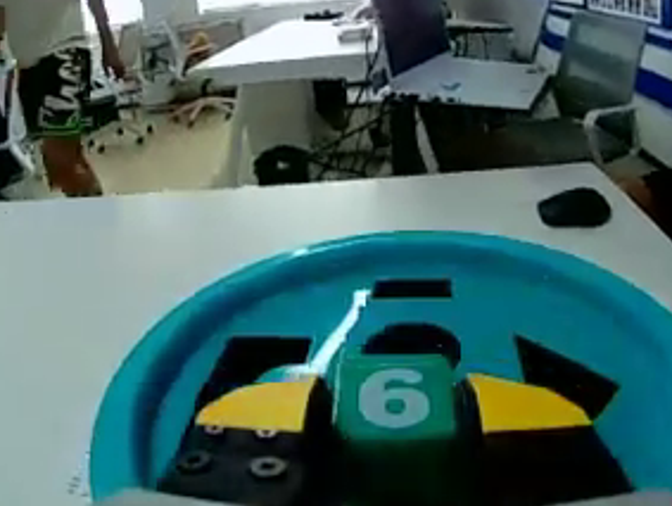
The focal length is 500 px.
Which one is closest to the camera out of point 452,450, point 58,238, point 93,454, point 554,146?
point 452,450

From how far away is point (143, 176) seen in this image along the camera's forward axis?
289.2 centimetres

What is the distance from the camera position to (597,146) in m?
1.58

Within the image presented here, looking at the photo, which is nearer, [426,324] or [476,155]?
[426,324]

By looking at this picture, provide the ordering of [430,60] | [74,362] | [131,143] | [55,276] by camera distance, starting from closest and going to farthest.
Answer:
1. [74,362]
2. [55,276]
3. [430,60]
4. [131,143]

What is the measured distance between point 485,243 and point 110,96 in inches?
160.83

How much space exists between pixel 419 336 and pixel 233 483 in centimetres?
11.3

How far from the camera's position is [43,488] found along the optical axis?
32.4 cm

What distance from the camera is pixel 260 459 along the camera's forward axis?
84 mm

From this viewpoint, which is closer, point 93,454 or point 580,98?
point 93,454

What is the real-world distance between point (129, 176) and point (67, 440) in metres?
2.83

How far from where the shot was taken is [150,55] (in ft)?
12.59

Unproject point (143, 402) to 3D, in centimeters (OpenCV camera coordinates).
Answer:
(-6.3, 5.1, 15.2)

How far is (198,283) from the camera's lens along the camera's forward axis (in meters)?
0.57

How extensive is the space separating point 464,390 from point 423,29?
95.0cm

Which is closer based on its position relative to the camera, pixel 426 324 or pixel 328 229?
pixel 426 324

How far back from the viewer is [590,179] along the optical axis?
0.69 meters

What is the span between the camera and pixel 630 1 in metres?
2.19

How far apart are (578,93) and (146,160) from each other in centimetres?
264.6

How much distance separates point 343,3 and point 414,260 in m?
4.44

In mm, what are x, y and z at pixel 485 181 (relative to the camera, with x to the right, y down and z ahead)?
(227, -105, 728)

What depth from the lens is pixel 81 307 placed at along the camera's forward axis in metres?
0.54

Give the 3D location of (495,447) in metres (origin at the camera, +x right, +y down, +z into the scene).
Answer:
(0.028, 0.037, 0.083)
